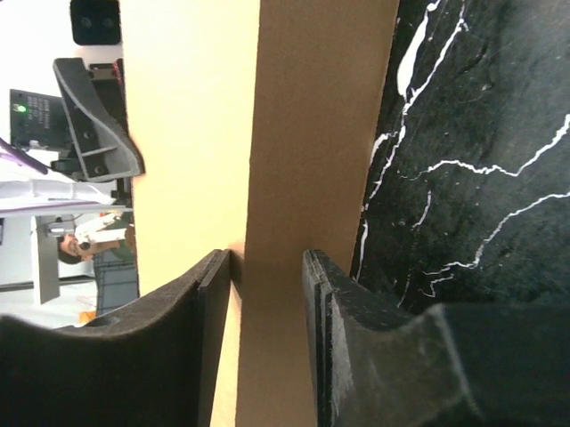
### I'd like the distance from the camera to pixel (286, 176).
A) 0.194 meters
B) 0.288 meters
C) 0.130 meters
C)

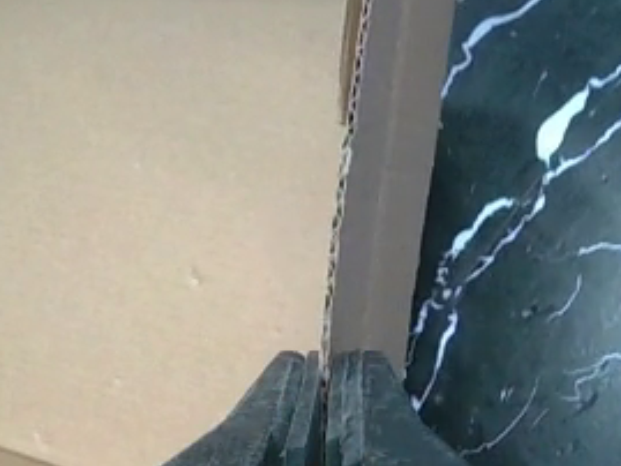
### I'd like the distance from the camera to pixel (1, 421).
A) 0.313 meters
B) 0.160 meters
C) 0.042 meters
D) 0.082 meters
A)

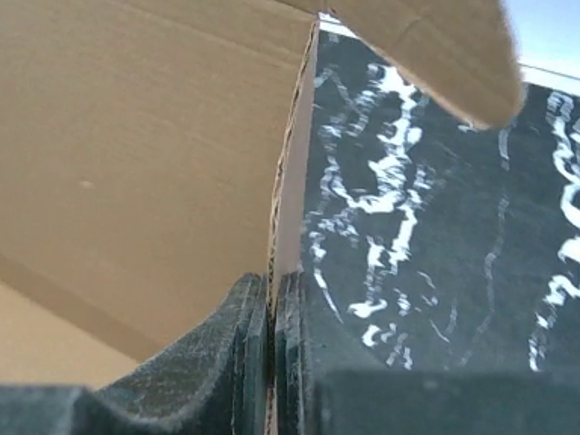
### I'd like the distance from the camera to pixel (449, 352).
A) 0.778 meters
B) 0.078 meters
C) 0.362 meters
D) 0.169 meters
C)

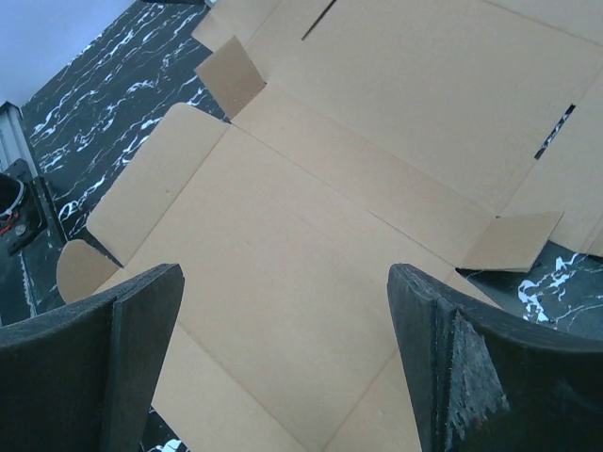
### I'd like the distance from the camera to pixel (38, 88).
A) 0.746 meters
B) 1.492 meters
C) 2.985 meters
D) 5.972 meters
A)

